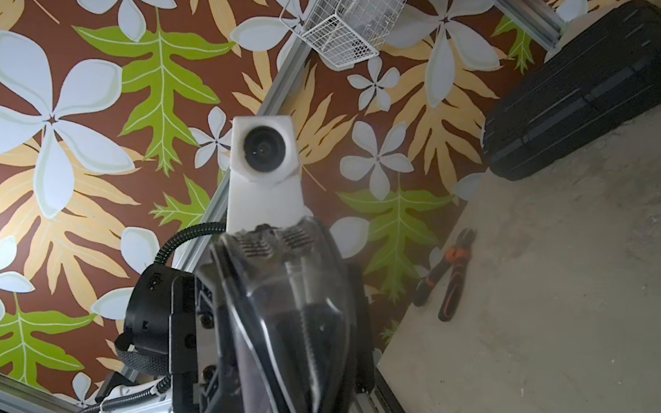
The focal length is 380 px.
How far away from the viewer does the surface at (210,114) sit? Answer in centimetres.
64 cm.
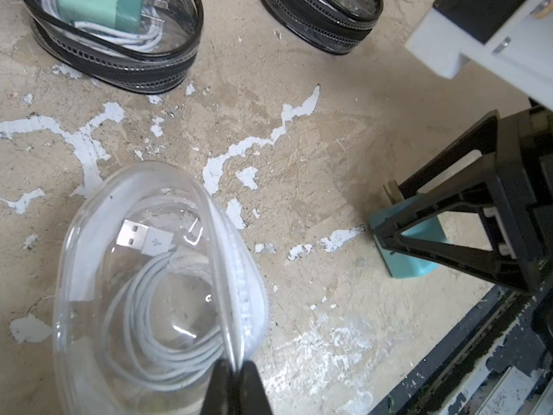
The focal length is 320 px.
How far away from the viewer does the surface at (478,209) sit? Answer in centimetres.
18 cm.
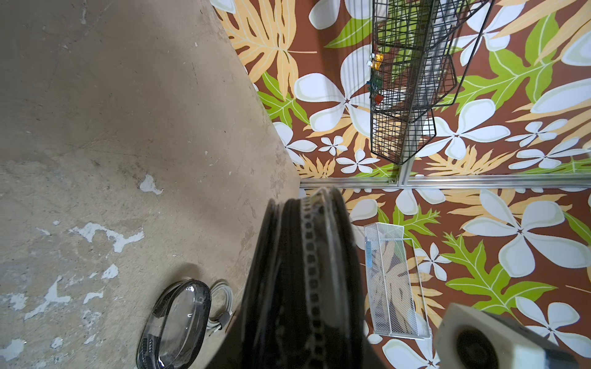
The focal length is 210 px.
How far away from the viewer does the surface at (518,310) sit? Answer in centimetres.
53 cm.
